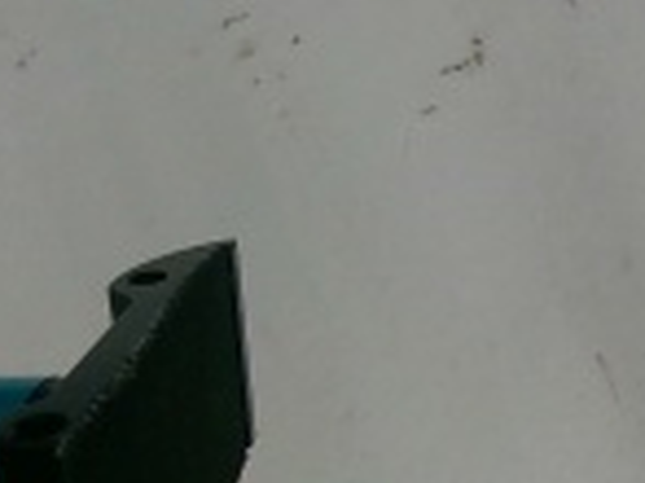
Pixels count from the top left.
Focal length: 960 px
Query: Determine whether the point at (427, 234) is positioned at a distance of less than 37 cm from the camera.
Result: Yes
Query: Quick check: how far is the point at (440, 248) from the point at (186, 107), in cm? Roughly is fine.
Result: 9 cm
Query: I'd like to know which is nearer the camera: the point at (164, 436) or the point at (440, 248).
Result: The point at (164, 436)
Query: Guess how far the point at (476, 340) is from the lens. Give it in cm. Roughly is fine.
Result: 26 cm
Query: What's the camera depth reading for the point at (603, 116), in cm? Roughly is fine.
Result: 26 cm
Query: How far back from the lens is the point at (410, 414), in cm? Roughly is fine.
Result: 26 cm
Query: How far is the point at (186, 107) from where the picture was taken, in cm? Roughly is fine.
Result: 29 cm
